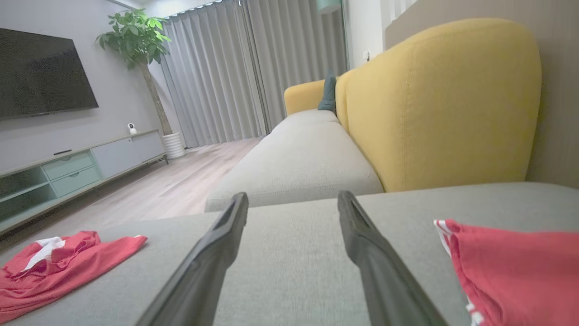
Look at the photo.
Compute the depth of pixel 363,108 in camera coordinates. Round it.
89 cm

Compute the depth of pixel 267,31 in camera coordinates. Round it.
334 cm

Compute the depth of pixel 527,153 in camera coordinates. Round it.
48 cm

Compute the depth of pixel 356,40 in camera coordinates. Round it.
249 cm

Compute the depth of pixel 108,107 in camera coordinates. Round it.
265 cm

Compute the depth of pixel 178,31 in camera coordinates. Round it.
344 cm

